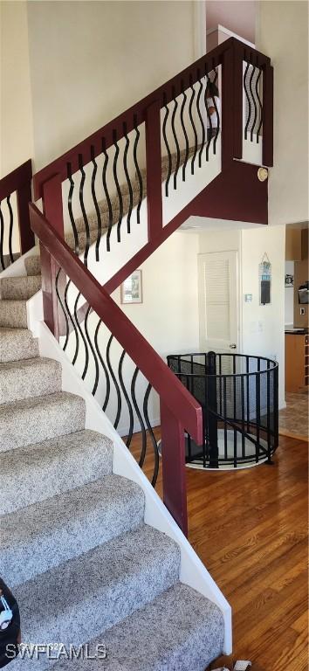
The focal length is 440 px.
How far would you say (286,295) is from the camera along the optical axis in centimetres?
812

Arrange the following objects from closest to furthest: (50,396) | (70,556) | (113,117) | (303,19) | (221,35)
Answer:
(70,556), (50,396), (303,19), (113,117), (221,35)

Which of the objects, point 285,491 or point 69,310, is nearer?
point 69,310

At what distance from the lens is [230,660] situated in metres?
1.96

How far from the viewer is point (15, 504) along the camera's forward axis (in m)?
1.92

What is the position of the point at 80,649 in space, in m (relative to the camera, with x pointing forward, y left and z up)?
(1.62, 0.27, -1.15)

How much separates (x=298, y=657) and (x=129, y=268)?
2443 mm

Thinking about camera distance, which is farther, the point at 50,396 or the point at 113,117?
the point at 113,117

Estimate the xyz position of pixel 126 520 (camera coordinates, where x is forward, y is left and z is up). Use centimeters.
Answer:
(204, 13, -85)

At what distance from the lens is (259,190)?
4.22 m

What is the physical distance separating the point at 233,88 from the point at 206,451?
3282 mm

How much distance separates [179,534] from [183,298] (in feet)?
12.8

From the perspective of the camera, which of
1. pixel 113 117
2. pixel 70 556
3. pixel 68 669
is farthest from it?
pixel 113 117

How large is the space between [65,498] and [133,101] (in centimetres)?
427

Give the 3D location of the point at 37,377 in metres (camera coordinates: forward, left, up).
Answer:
(2.46, 0.65, -0.24)

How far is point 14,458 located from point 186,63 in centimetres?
484

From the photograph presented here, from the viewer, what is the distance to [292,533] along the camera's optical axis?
3.02 metres

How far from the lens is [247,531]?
10.0 ft

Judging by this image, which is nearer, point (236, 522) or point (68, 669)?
point (68, 669)

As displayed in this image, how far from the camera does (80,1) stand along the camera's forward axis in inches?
169

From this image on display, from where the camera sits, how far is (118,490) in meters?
2.08

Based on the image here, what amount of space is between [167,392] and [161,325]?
3505 mm

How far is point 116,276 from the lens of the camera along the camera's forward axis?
3.16 meters
